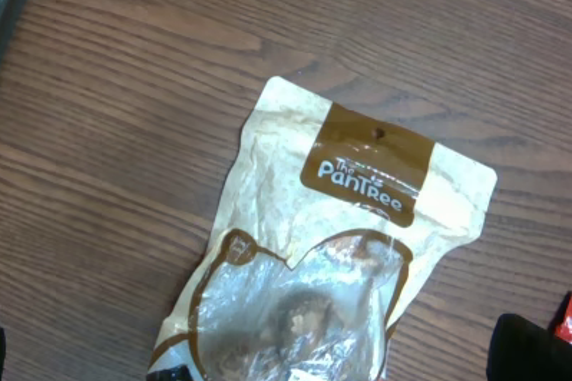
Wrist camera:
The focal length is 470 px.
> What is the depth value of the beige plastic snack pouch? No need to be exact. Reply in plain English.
The depth of the beige plastic snack pouch is 268 millimetres.
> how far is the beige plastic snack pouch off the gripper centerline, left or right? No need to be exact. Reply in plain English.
Centering the tool tip on the beige plastic snack pouch calls for a sideways translation of 64 millimetres right.
